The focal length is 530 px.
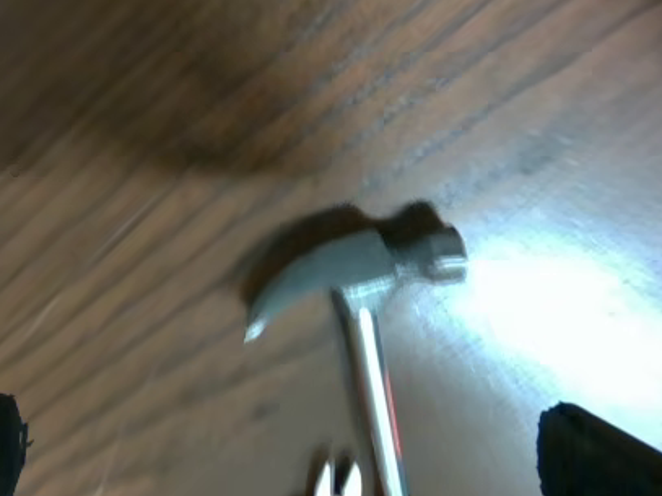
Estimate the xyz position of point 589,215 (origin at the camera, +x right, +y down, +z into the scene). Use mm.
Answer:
(78, -10, 167)

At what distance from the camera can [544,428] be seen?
9.8cm

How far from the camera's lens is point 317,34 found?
144 mm

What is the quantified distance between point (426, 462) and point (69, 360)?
0.427 ft

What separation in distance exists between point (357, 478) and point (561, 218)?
0.112 meters

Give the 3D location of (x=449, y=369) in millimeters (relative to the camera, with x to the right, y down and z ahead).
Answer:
(39, 41, 181)

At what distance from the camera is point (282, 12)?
5.54 inches

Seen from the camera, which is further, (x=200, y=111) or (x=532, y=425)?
(x=532, y=425)

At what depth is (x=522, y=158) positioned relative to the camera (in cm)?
15.9

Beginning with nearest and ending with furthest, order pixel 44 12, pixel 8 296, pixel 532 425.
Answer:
1. pixel 44 12
2. pixel 8 296
3. pixel 532 425

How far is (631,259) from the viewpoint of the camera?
172mm

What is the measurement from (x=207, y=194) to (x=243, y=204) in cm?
1.1

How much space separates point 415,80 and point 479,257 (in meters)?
0.058

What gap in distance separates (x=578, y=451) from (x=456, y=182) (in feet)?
0.291

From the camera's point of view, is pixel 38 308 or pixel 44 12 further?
pixel 38 308

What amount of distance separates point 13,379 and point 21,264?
4.4 centimetres

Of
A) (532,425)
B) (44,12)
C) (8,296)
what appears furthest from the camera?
(532,425)

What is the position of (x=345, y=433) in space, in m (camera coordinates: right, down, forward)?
(0.005, 0.065, 0.187)

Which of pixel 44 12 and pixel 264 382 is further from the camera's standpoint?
pixel 264 382

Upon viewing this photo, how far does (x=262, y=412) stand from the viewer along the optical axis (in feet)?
0.597

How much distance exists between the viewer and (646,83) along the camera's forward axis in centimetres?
15.5

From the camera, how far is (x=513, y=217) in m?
0.165

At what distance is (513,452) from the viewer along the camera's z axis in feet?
0.638
